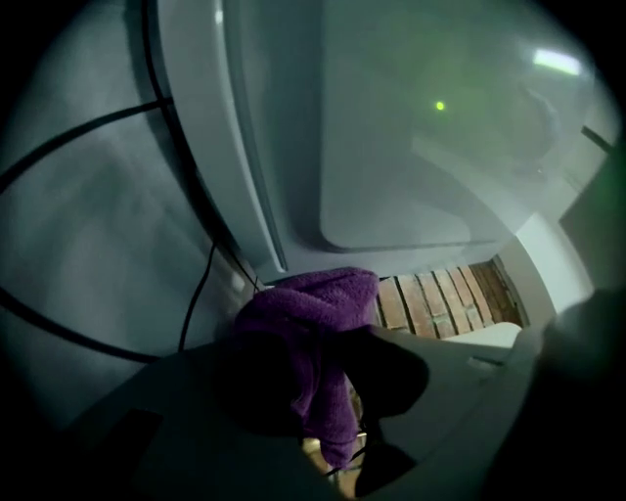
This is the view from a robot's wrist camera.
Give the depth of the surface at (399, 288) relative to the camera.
I'd estimate 11.9 inches.
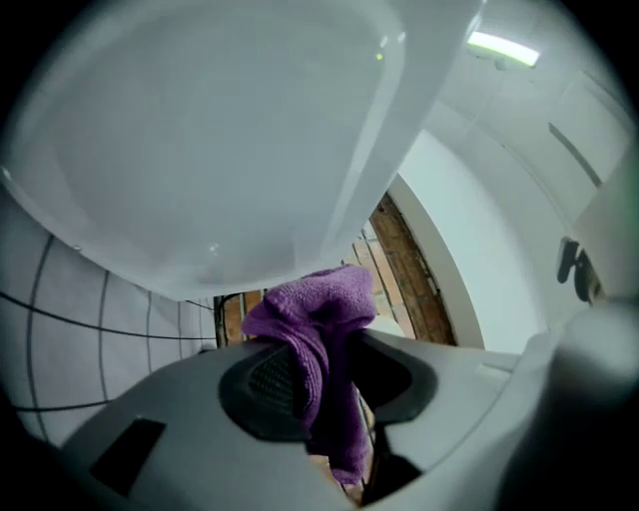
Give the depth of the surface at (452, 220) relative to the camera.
I'd estimate 19.0 inches.
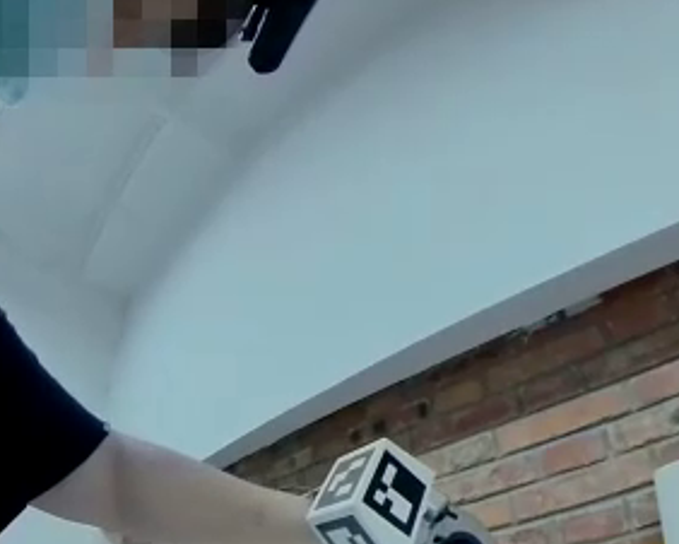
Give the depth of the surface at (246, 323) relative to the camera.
I'd estimate 45.0 inches.
